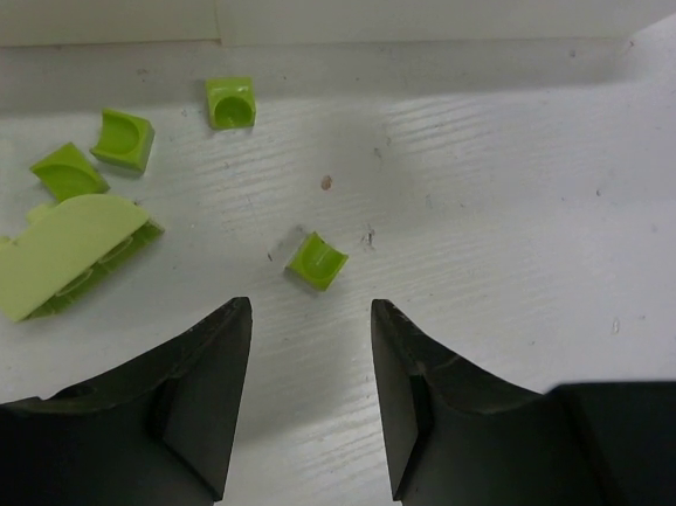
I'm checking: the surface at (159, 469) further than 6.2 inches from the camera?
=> No
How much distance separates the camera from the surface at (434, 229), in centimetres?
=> 18.7 centimetres
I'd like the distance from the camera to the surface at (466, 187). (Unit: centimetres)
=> 19.1 centimetres
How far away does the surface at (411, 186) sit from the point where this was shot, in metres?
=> 0.186 metres
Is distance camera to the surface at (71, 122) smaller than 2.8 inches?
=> No
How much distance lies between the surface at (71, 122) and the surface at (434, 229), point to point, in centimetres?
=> 14.1 centimetres
